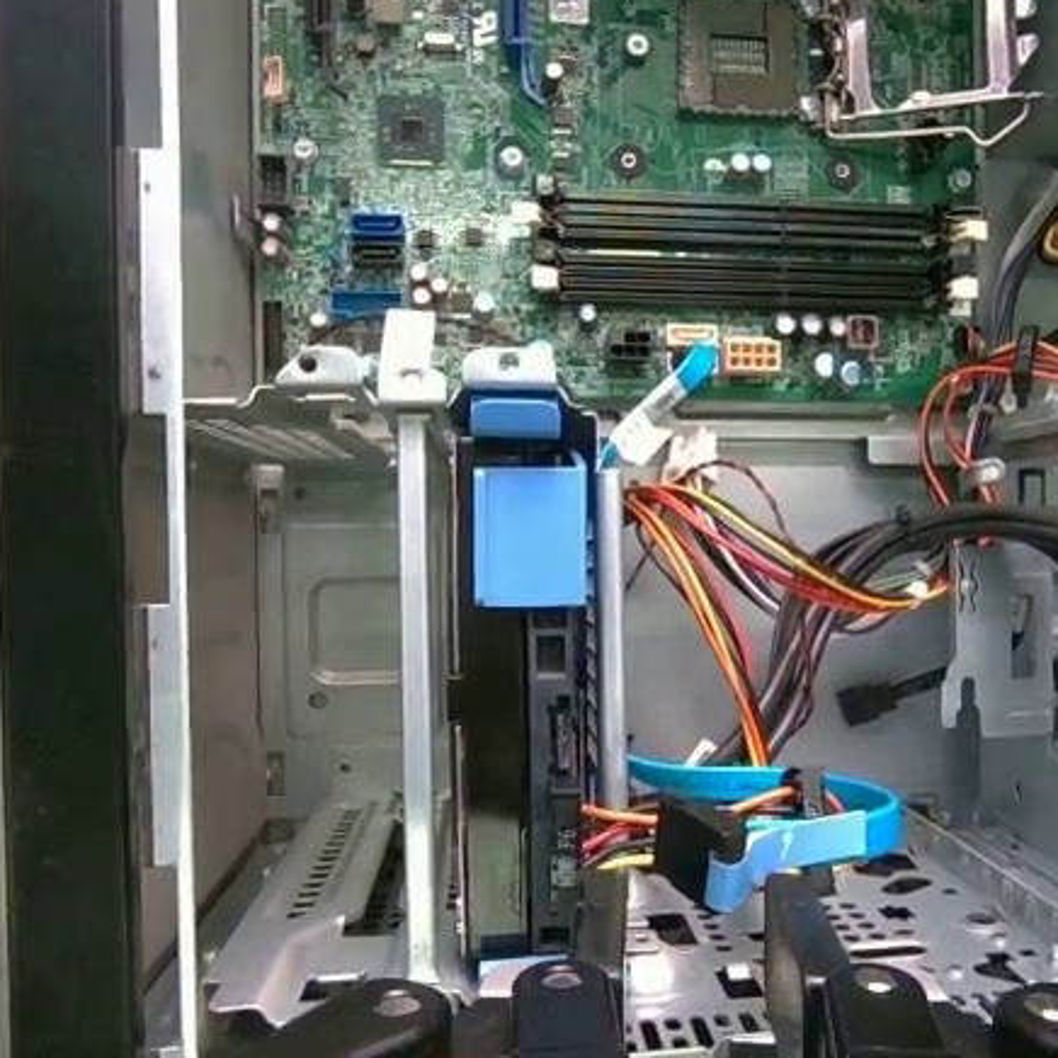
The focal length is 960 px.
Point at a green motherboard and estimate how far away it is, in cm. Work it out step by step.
Location: (481, 115)
Edges: (260, 178), (971, 178)
Size in pixels = 971 - 260 = 711 px
Real size ≈ 23.9 cm
Distance from the camera = focal length · real size / size in pixels = 960 · 23.9 / 711 = 32.3 cm
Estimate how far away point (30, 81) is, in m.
0.15
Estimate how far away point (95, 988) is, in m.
0.15
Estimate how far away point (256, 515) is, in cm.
31.8
